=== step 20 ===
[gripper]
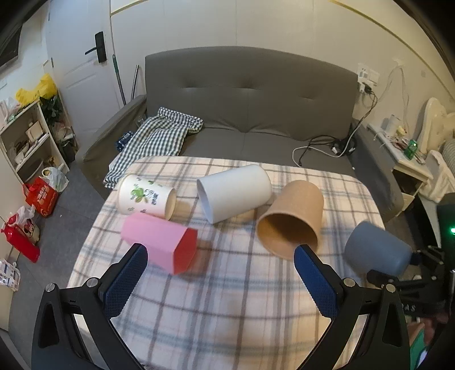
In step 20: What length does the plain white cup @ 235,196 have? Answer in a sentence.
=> Taking its longest dimension, the plain white cup @ 235,196 measures about 116 mm.
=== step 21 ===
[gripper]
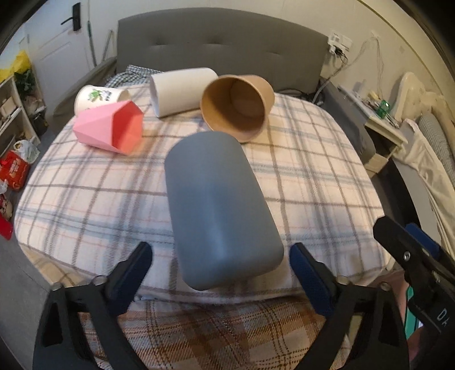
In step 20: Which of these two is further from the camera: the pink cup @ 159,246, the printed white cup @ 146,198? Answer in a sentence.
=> Looking at the pink cup @ 159,246 and the printed white cup @ 146,198, the one further back is the printed white cup.
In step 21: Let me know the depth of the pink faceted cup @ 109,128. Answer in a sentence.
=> The estimated depth of the pink faceted cup @ 109,128 from the camera is 151 mm.
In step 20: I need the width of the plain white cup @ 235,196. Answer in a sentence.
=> The span of the plain white cup @ 235,196 from edge to edge is 67 mm.
